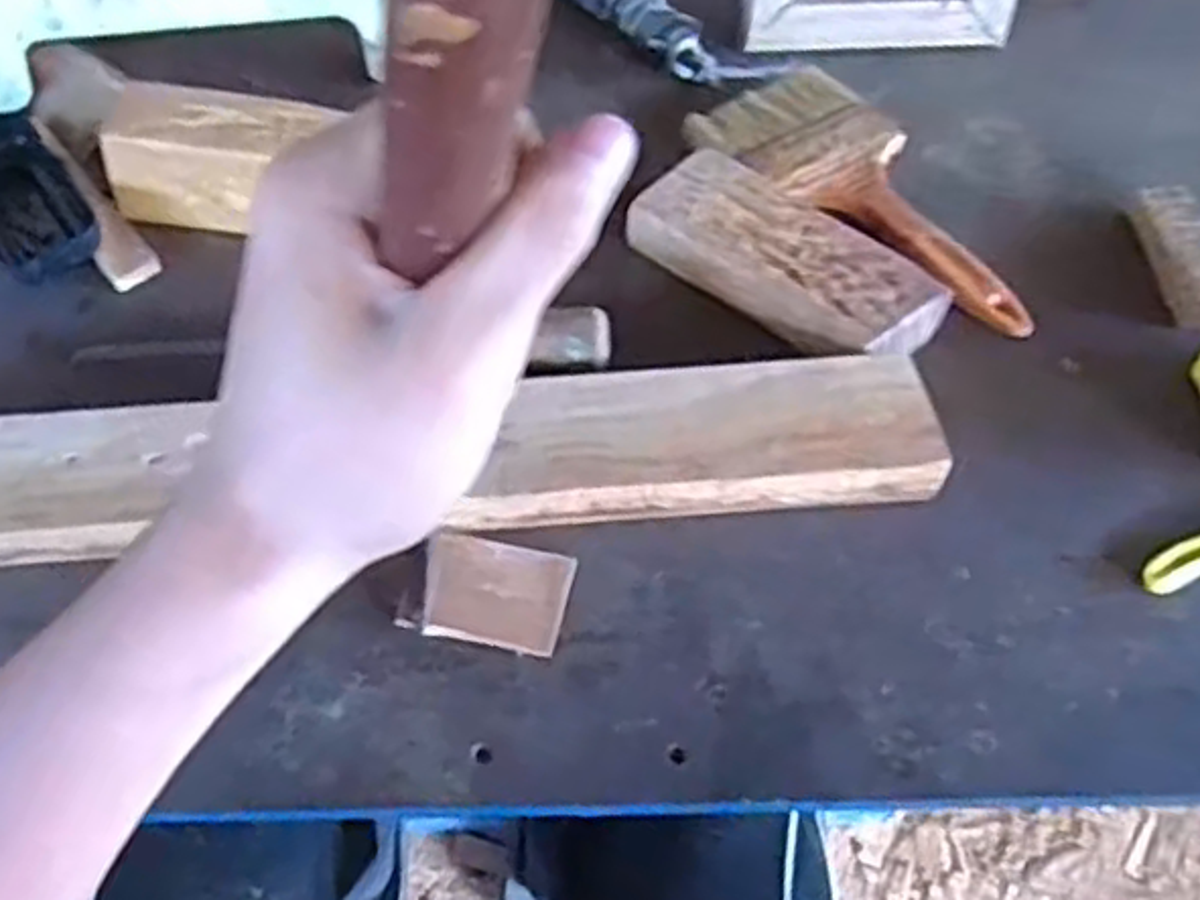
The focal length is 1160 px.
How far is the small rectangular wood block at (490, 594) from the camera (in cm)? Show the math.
Edges: (424, 579), (565, 608)
Real size ≈ 5.6 cm
Size in the image = sqrt((565 - 424)^2 + (608 - 579)^2) = 144 px
Distance = focal length * real size / size in the image = 1160 * 5.6 / 144 = 45.1 cm
